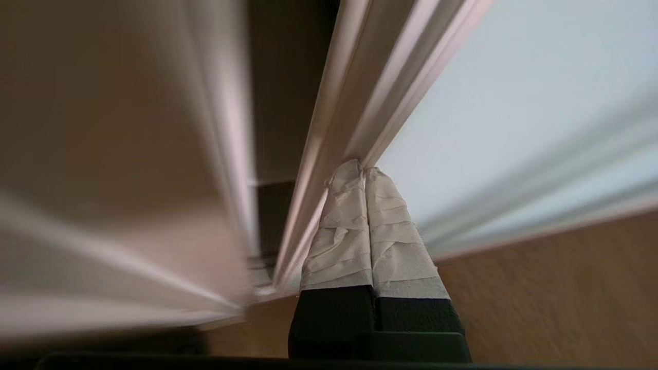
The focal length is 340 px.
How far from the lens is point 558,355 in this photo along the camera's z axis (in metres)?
0.900

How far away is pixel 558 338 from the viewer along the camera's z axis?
92.4 centimetres

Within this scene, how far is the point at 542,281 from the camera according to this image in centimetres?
98.4

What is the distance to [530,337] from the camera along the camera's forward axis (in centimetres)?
91.1

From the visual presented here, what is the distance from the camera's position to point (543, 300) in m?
0.971

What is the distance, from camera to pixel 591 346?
93.1 centimetres

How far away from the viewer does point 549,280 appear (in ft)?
3.238

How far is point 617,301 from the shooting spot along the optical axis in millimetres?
985

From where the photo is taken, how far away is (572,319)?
0.959 meters
